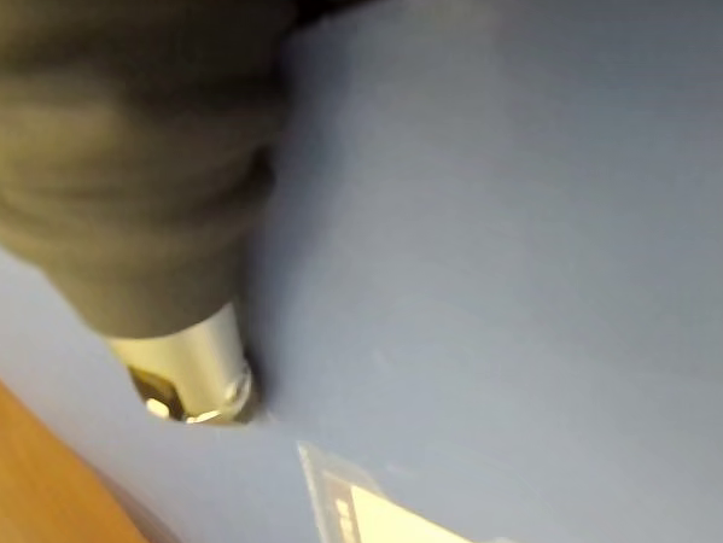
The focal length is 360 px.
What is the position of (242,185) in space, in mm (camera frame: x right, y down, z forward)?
(-20, -14, 59)

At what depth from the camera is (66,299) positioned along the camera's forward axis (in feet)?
0.215

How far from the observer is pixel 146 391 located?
87 millimetres

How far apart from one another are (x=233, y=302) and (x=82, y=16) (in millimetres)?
57

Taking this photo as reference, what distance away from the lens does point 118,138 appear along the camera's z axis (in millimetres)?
46

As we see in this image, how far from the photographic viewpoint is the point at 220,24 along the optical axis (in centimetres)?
4.6

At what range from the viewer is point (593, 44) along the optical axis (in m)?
0.046

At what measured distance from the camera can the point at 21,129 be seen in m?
0.044

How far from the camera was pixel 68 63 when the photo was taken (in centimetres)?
4.0

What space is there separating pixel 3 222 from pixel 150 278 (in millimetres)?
22

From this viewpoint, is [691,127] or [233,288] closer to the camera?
[691,127]

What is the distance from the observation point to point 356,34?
0.208 feet

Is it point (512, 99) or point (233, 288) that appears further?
point (233, 288)

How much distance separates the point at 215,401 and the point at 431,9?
0.293ft

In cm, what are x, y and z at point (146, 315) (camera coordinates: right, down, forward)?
(-4.1, 0.8, 6.8)

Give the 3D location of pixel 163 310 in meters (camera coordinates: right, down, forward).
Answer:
(-0.038, 0.008, 0.069)

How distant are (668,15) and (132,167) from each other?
69 millimetres

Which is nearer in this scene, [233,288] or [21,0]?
[21,0]

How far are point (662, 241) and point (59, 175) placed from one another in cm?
8.2

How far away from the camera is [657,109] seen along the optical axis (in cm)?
4.6

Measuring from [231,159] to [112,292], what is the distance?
0.104 ft
